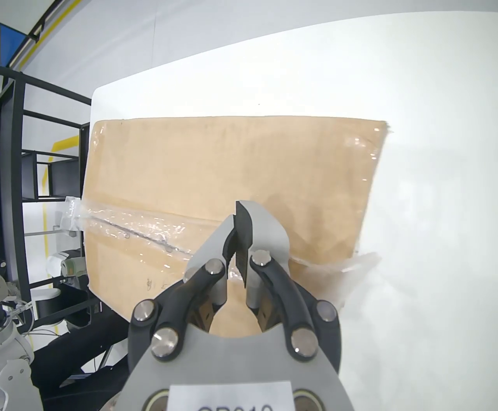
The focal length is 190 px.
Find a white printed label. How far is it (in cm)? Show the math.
Position in the image: (262, 396)
Endpoints: (169, 396), (292, 396)
Apparent span = 292 - 169 = 123 px
Actual span: about 3.4 cm
Distance = focal length * actual span / apparent span = 190 * 3.4 / 123 = 5.3 cm
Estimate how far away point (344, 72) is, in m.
0.25
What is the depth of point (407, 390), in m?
0.23
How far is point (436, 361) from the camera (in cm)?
22.0
